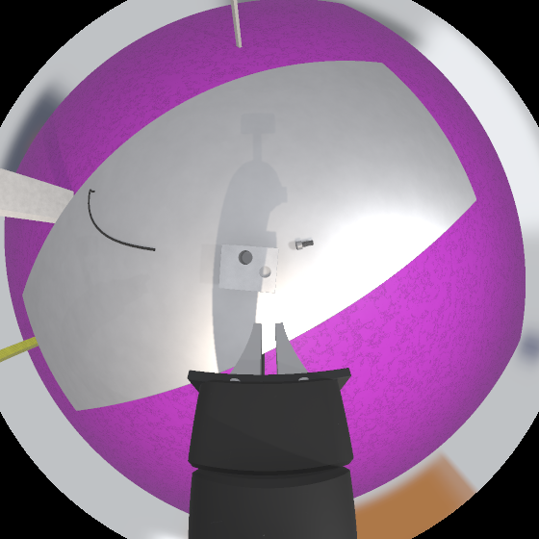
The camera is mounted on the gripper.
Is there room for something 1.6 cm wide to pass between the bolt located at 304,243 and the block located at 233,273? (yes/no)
yes
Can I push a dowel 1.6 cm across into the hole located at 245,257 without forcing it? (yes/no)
yes
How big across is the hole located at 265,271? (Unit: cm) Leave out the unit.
1.9
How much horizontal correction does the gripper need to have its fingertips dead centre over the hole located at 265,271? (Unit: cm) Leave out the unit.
2.7
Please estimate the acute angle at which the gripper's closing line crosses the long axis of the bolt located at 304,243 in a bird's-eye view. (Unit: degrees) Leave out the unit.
12
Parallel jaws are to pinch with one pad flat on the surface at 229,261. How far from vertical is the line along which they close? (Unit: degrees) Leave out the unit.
0
